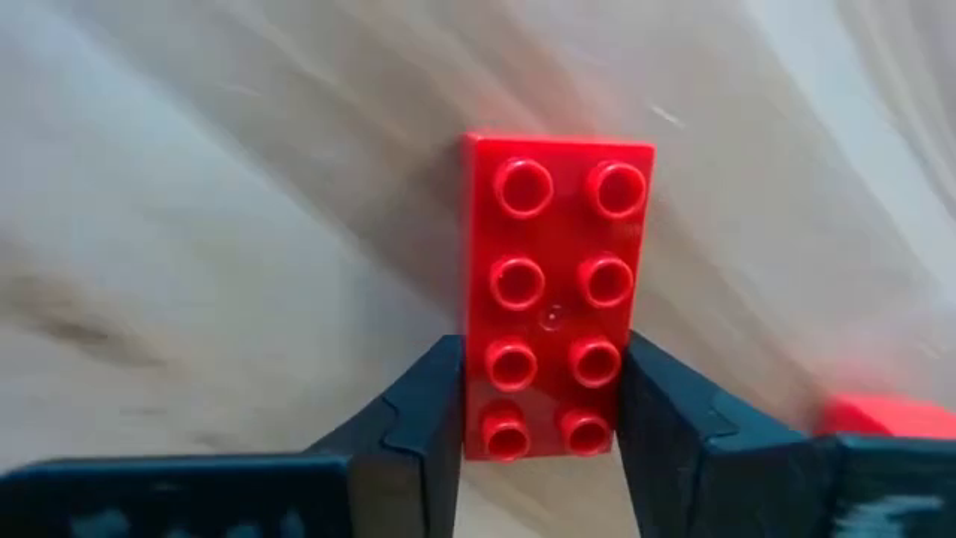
* **the red eight-stud brick_width (centimetres):** 2.9
* **real length of the red eight-stud brick (centimetres):** 5.9
* **lens-to-red eight-stud brick distance (centimetres):** 8.4
